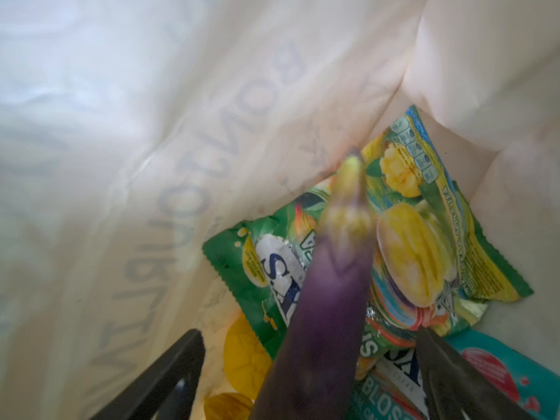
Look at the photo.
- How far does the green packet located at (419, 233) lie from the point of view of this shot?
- Close to 12 centimetres.
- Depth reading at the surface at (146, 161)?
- The camera is 10 centimetres from the surface at (146, 161).
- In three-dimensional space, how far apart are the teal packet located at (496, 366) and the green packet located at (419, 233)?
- Straight line: 7 centimetres.
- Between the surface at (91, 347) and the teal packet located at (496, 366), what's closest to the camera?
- That's the teal packet located at (496, 366).
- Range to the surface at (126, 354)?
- 14 centimetres from the camera.
